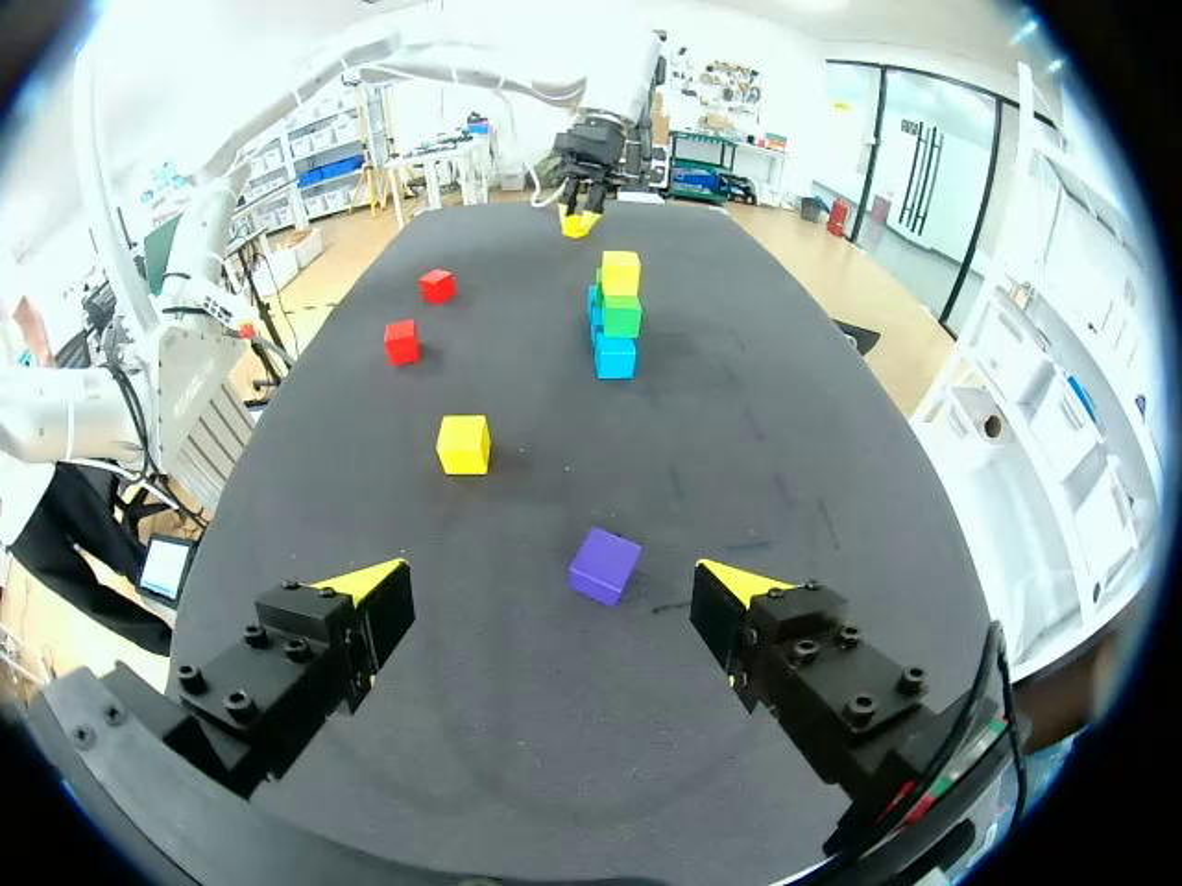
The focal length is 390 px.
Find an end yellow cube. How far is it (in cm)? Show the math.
Location: (466, 442)
Endpoints: (463, 416), (463, 473)
Span in pixels = 473 - 416 = 57 px
True span: about 3.9 cm
Depth = focal length * true span / span in pixels = 390 * 3.9 / 57 = 26.7 cm
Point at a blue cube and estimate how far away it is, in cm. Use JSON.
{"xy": [614, 351], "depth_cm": 31.9}
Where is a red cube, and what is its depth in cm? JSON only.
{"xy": [436, 285], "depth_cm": 41.7}
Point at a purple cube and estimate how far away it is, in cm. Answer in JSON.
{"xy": [601, 571], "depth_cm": 19.0}
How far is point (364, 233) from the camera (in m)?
2.749
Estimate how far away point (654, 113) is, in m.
2.564
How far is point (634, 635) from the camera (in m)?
0.193
